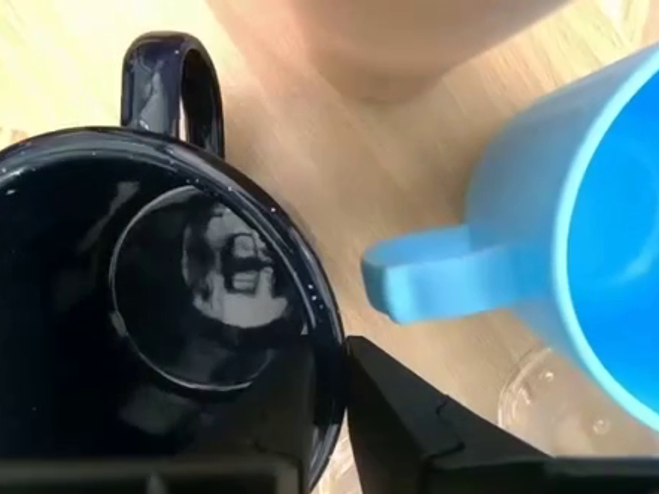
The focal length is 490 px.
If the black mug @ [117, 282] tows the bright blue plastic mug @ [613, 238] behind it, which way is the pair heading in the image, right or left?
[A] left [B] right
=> A
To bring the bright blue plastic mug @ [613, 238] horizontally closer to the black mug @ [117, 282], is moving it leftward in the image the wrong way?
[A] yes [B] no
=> B
